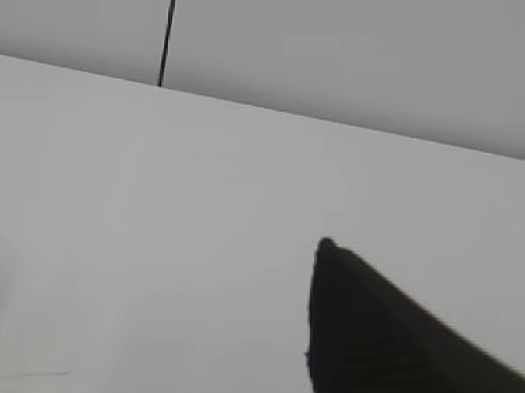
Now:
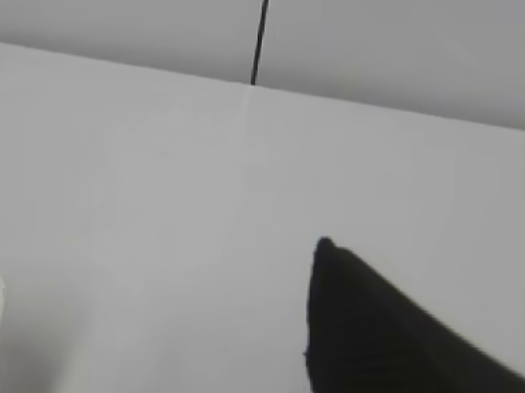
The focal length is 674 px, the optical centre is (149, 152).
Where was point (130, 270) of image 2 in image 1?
[50, 240]
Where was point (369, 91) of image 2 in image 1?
[258, 93]
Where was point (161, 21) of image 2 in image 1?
[81, 26]
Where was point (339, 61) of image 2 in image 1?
[233, 67]
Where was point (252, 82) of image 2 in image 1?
[159, 84]
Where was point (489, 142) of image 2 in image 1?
[351, 138]
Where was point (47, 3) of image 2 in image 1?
out of view
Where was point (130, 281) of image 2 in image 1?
[50, 249]
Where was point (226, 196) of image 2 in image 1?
[133, 180]
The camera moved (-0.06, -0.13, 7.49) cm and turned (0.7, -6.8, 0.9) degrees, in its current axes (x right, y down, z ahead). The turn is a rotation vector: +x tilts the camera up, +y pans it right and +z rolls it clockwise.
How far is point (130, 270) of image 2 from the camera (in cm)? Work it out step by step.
Match in image 1: (50, 240)
Lens distortion: small
Without the rotation = (50, 240) rotated by (-0.7, 6.8, -0.9) degrees = (132, 248)
Shift in y = 248 - 270 = -22 px
Pixels from centre = 248 - 152 = 96 px
Depth = (focal length * move down - pixels from centre * move ahead) / shift = (674 * (-0.13) - 96 * 7.49) / (-22) = (-87.62 - 719.04) / (-22) = -806.66 / (-22) = 36.7 cm
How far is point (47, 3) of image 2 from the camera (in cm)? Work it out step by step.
Match in image 1: out of view, so can't triangulate
Estimated depth ≈ 57.4 cm
